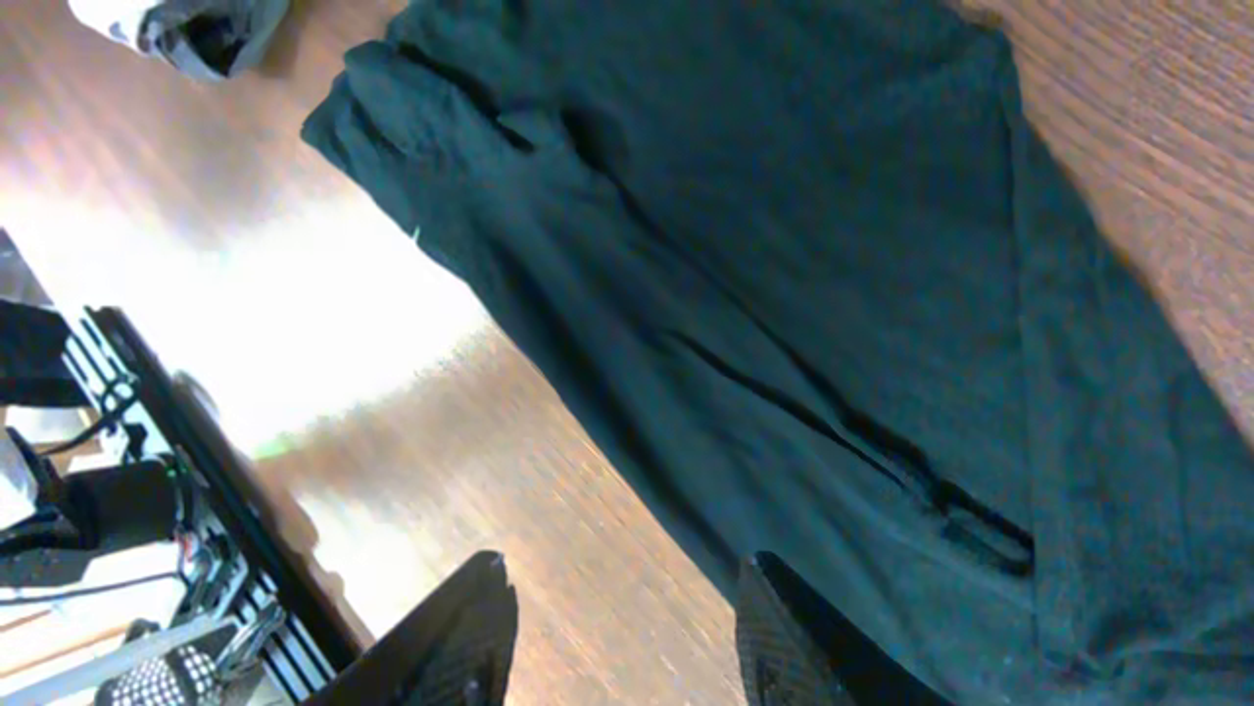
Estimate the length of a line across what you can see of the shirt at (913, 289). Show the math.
Physical span ≈ 23.0 cm
Endpoints: (646, 500), (1063, 171)
Span in pixels = sqrt((1063 - 646)^2 + (500 - 171)^2) = 531 px
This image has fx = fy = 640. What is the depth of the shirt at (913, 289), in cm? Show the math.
Depth = focal length * physical span / span in pixels = 640 * 23.0 / 531 = 27.7 cm
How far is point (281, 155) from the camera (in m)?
0.455
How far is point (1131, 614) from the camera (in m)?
0.238
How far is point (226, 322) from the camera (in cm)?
49.0
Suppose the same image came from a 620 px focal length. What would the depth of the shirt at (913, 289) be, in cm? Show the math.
Depth = focal length * physical span / span in pixels = 620 * 23.0 / 531 = 26.9 cm
